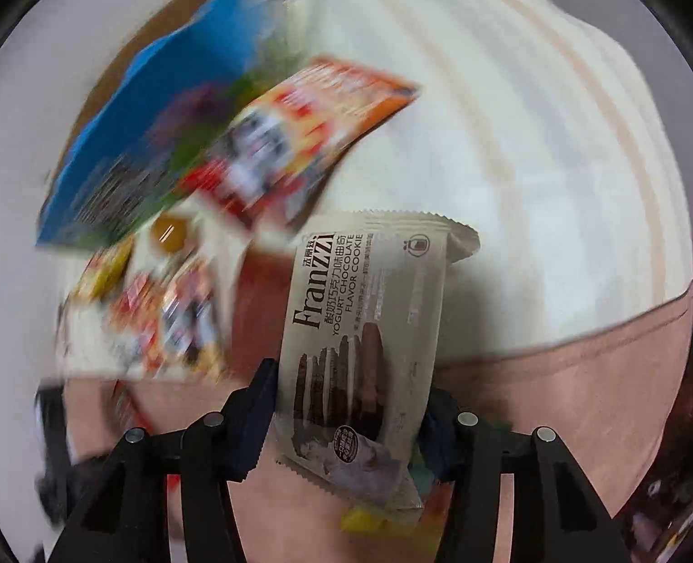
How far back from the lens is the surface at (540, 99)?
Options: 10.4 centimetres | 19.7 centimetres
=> 10.4 centimetres
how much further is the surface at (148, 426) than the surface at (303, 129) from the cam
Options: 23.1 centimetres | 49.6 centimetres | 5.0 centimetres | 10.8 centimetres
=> 5.0 centimetres
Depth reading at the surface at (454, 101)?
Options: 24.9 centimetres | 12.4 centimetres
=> 12.4 centimetres
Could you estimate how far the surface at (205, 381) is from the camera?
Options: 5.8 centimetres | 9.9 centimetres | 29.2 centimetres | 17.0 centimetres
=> 17.0 centimetres
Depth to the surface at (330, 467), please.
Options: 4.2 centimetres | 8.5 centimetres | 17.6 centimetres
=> 8.5 centimetres
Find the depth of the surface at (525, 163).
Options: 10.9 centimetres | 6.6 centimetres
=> 10.9 centimetres
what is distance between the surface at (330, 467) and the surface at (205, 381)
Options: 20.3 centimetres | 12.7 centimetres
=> 12.7 centimetres
